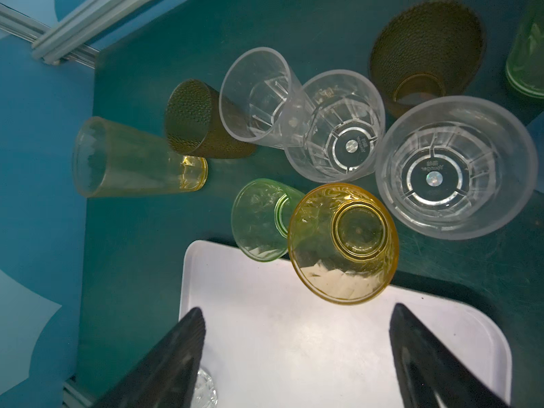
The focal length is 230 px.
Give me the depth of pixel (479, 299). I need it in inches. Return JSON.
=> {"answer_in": 7.5}
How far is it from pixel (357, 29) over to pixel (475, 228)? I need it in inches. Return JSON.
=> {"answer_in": 9.2}
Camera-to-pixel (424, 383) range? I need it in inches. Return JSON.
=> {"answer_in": 3.0}
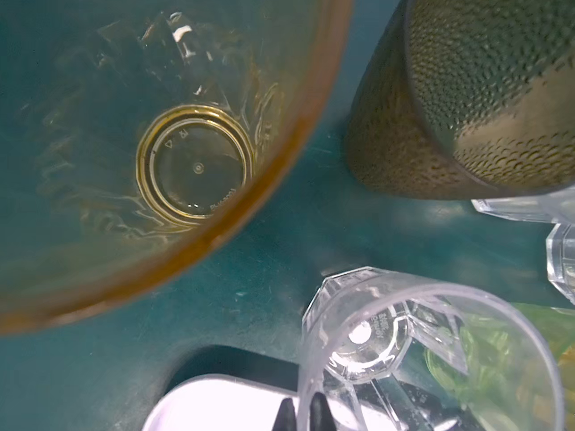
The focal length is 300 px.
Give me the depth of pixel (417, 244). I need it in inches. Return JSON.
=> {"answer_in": 7.1}
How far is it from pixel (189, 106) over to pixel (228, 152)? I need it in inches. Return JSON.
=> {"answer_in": 1.2}
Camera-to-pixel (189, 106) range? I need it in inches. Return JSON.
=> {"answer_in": 6.6}
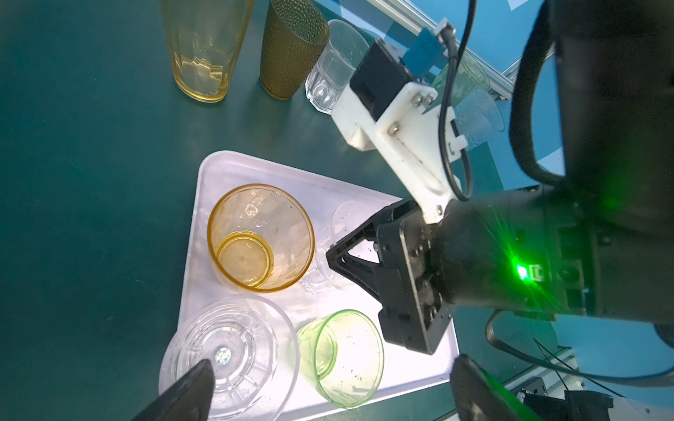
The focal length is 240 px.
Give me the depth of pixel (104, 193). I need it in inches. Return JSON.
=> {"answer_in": 8.3}
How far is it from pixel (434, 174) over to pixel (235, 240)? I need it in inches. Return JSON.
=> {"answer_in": 8.0}
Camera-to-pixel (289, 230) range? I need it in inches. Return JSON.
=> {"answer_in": 9.0}
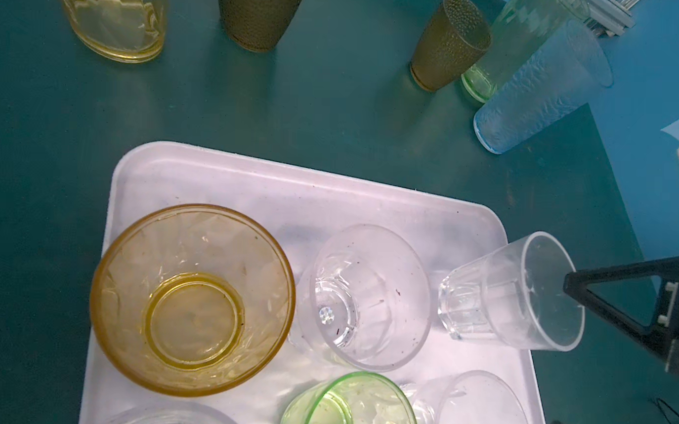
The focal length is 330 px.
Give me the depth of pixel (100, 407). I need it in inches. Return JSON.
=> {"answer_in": 7.4}
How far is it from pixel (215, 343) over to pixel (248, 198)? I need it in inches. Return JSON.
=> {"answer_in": 4.0}
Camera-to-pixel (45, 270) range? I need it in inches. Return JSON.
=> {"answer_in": 8.1}
